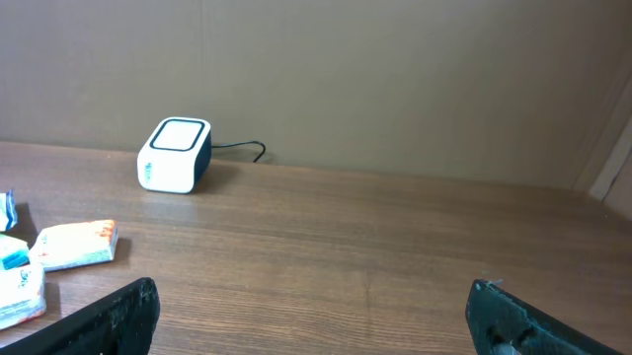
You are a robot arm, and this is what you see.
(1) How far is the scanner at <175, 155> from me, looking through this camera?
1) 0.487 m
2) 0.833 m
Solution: 1)
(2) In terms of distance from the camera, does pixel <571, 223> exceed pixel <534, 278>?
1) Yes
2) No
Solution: 1)
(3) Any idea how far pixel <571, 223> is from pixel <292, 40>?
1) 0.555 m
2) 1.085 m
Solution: 1)
